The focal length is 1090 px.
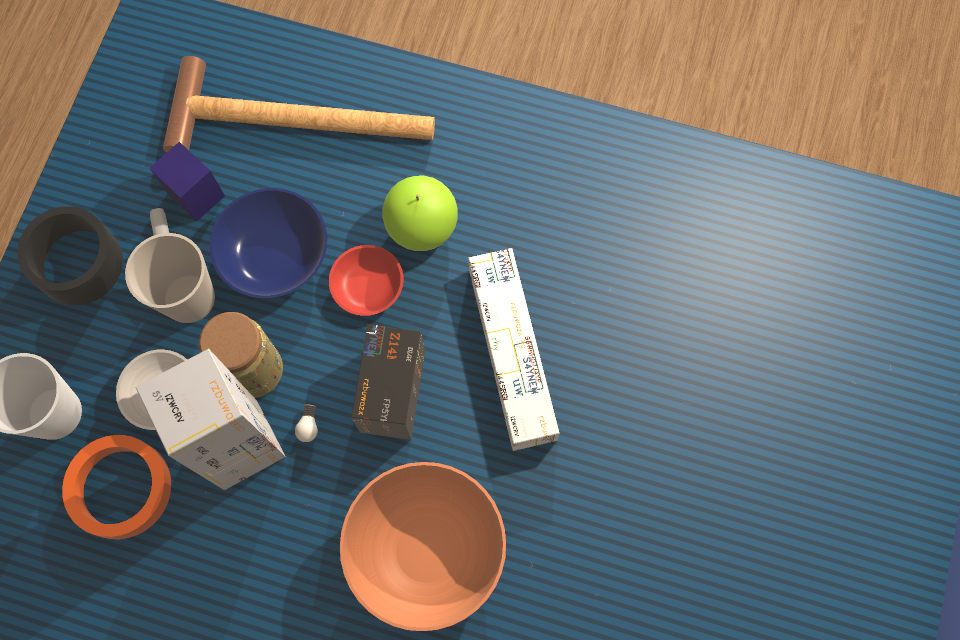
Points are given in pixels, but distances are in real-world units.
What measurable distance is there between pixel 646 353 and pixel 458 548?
10.90 inches

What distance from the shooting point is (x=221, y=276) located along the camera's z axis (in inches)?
44.10

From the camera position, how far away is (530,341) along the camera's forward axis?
1.09 metres

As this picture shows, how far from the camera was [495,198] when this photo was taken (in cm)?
117.9

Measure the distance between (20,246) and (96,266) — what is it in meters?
0.08

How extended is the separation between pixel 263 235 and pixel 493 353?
286mm

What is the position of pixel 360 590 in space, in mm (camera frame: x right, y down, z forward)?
(-111, 251, 1010)

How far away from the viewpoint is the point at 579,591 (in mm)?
1056

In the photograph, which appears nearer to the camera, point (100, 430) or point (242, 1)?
point (100, 430)

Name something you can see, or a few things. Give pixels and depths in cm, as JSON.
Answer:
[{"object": "bowl", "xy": [268, 243], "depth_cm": 116.2}, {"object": "jar", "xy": [243, 351], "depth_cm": 101.4}]

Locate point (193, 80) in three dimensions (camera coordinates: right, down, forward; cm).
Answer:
(-31.5, -26.4, 119.8)

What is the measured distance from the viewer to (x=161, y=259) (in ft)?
3.64

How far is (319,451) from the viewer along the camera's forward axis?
1.10 m

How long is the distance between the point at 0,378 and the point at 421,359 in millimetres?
407

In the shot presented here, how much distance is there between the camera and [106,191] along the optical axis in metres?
1.19

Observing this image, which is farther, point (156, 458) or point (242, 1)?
point (242, 1)

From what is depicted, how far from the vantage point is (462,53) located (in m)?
2.26

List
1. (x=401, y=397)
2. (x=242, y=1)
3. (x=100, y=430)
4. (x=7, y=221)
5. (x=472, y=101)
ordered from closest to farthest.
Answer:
(x=401, y=397), (x=100, y=430), (x=472, y=101), (x=7, y=221), (x=242, y=1)
